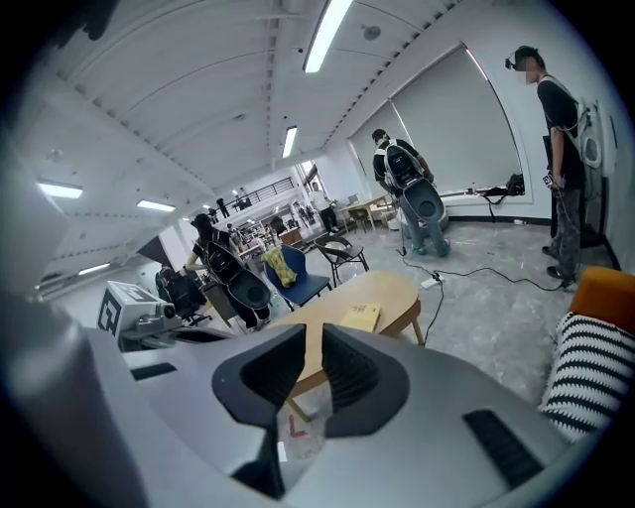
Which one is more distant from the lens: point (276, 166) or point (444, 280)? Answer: Point (276, 166)
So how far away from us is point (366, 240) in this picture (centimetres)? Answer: 298 centimetres
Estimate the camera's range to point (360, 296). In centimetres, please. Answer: 83 centimetres
